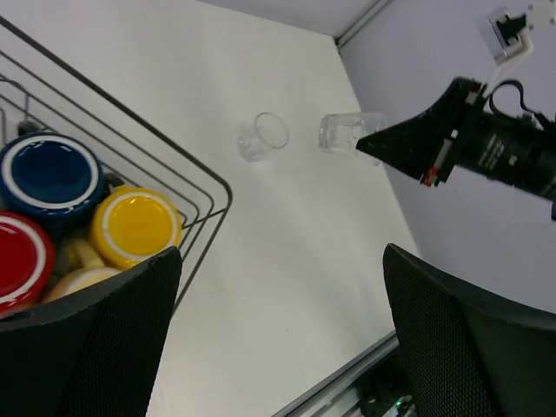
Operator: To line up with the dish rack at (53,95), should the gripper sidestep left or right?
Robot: left
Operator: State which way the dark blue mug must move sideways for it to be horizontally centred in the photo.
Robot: right
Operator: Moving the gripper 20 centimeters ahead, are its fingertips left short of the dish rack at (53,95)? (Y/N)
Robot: Y
